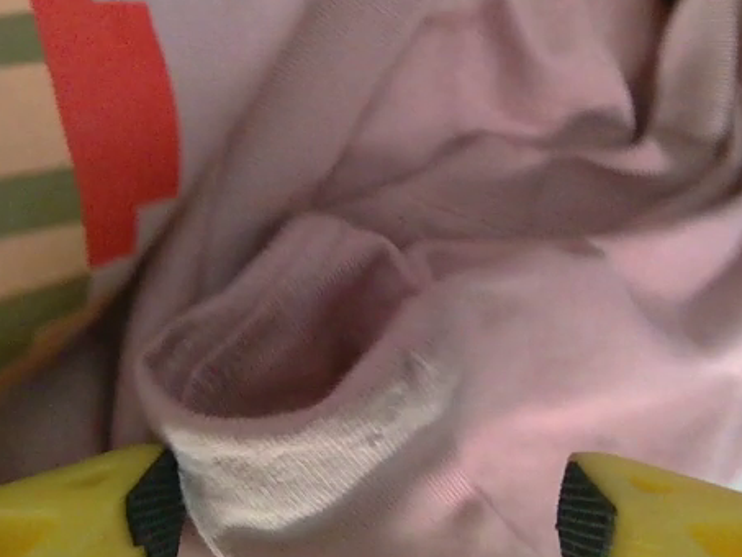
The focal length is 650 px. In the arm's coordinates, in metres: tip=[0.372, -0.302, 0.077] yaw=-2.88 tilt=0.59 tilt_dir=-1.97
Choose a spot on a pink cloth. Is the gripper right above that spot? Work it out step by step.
Pink cloth: at (529, 310)
Going straight down, the gripper lands at: (361, 474)
Error right in the image: about 0.036 m
Error up in the image: about 0.022 m
Image right, in the arm's axes = (cos(yaw), sin(yaw)) = (cos(-2.88), sin(-2.88)) = (-0.966, -0.259)
Image up, in the arm's axes = (-sin(yaw), cos(yaw)) = (0.259, -0.966)
Move = error right * image right + error up * image up = 0.036 * (-0.966, -0.259) + 0.022 * (0.259, -0.966) = (-0.029, -0.031) m
Target = tip + move = (0.372, -0.302) + (-0.029, -0.031) = (0.343, -0.333) m
Length of the move = sqrt((-0.029)^2 + (-0.031)^2) = 0.042 m
Lined up (within 0.02 m)? 0.042 >= 0.02, so no
